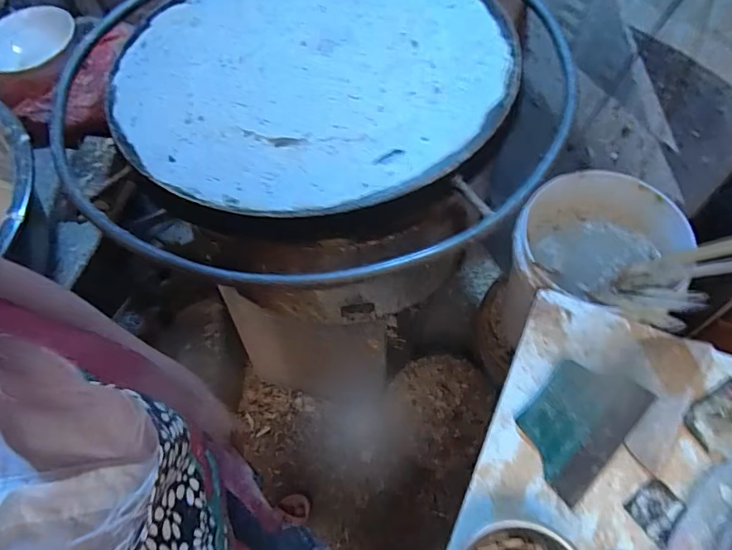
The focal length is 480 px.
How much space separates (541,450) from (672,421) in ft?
0.604

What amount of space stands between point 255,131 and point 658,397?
681mm

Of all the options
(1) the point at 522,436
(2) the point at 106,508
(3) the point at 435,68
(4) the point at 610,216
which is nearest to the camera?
(2) the point at 106,508

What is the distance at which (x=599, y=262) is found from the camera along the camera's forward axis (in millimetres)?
872

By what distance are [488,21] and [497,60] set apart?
9.4cm

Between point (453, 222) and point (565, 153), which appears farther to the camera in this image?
point (565, 153)

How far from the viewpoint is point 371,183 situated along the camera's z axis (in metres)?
0.649

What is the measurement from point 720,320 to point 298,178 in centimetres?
111.3

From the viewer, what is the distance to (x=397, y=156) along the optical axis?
0.671 m

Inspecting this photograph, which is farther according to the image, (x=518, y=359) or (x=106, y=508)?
(x=518, y=359)

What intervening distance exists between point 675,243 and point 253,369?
110.7 cm

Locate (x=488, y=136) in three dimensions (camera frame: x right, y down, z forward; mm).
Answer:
(172, -191, 679)

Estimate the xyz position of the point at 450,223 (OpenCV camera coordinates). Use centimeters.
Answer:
(13.5, -7.9, 75.4)

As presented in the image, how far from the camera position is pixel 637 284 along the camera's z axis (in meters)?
0.796

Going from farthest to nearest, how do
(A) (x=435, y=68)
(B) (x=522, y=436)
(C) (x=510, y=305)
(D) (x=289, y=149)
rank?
(C) (x=510, y=305) > (A) (x=435, y=68) > (D) (x=289, y=149) > (B) (x=522, y=436)

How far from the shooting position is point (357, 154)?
0.679 m

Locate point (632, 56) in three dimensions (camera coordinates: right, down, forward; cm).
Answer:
(48.4, -39.2, 88.0)

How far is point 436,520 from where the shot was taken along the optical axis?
45.99 inches

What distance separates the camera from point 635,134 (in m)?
0.944

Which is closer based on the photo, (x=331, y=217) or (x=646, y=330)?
(x=331, y=217)

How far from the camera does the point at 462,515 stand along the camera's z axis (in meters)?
0.583

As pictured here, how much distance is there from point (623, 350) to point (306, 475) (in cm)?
93.6

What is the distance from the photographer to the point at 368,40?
81.2 centimetres
